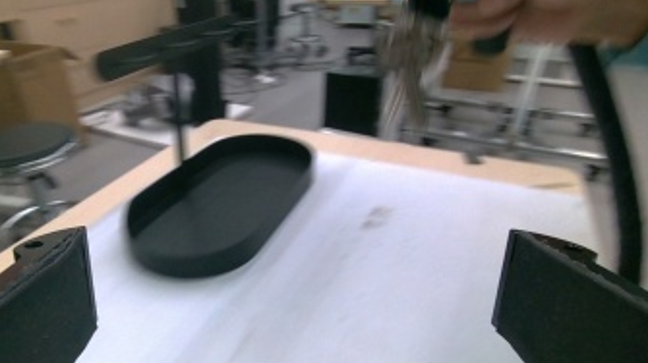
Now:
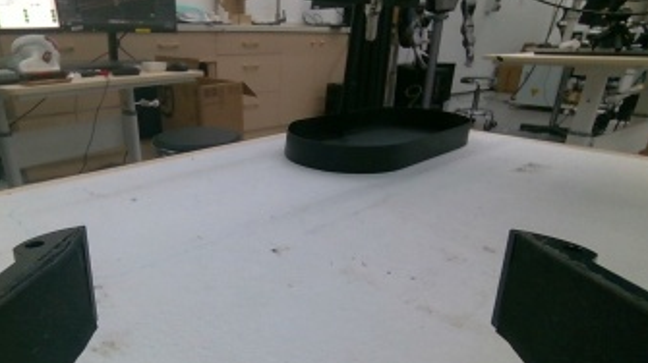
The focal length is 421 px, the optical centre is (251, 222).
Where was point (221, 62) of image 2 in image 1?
[26, 19]
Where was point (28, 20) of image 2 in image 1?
out of view
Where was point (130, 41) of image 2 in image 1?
out of view
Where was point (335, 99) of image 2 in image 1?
[170, 45]
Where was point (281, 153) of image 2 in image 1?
[123, 250]
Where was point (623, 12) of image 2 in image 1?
out of view
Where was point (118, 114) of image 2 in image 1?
out of view
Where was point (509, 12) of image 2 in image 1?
out of view
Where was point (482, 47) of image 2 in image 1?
out of view
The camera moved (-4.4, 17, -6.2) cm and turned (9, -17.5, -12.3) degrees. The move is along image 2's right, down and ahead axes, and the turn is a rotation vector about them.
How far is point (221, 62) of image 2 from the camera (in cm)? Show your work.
Same point in image 1: (26, 19)
Lens distortion: small
Corrected for the turn = (26, 19) rotated by (-9, 17.5, 12.3) degrees = (213, 85)
Parallax in y = 85 − 62 = 23 px
Pixels from centre = 85 − 222 = -137 px
Depth = (focal length × move down − pixels from centre × move ahead) ÷ parallax = (421 × 17 − (-137) × (-6.2)) ÷ 23 = (7157 − 849.4) ÷ 23 = 6307.6 ÷ 23 = 274.2 cm
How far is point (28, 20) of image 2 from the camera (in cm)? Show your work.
Same point in image 1: out of view, so can't triangulate
Depth by eye ≈ 150.8 cm
